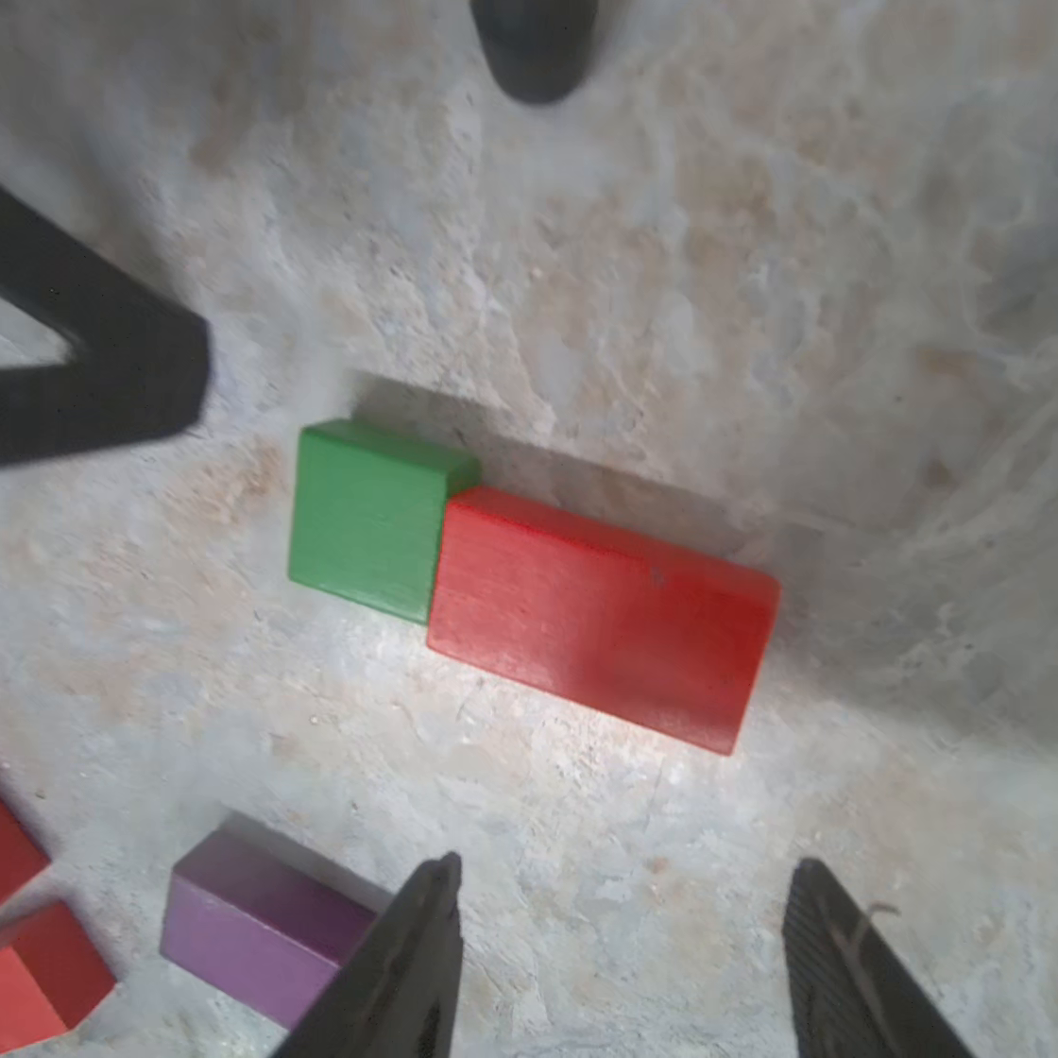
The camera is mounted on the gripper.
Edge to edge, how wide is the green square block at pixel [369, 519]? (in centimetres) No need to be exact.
Approximately 3 cm.
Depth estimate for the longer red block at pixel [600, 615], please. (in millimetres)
Maybe 114 mm.
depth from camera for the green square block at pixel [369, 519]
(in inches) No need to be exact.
Estimated at 5 in.
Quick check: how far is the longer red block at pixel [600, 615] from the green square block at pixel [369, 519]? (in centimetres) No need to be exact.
It's about 5 cm.
